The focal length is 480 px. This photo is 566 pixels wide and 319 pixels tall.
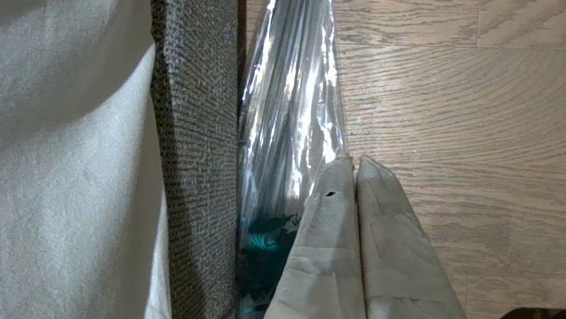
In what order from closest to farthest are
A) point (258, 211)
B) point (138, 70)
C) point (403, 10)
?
point (138, 70)
point (258, 211)
point (403, 10)

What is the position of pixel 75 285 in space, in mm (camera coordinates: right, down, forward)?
(-61, 37, 141)

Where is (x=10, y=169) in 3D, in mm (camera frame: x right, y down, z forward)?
(-71, 3, 128)

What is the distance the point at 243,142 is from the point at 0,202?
0.388 metres

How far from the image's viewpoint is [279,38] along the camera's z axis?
53.6 cm

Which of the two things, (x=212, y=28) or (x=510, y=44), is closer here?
(x=212, y=28)

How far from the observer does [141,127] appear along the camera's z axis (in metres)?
0.209

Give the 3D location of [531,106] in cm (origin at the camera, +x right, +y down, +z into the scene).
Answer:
(28.3, -6.0, 53.7)

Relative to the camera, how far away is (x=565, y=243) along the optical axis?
0.532 metres

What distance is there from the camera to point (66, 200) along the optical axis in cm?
14.9

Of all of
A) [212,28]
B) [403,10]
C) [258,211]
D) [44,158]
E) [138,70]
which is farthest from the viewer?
[403,10]

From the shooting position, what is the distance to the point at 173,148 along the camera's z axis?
264mm

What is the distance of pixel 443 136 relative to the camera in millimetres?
545

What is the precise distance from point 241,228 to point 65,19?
1.157ft

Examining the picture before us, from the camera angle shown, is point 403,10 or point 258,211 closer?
point 258,211

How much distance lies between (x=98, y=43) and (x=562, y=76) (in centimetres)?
52.6

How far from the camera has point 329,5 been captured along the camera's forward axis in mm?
540

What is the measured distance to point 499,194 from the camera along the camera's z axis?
1.768 ft

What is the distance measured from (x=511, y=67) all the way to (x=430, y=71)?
0.092 m

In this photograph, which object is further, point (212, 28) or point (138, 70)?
point (212, 28)

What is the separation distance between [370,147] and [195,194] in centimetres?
29.9

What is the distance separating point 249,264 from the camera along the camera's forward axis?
0.478 m

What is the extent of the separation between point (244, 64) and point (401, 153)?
206 millimetres
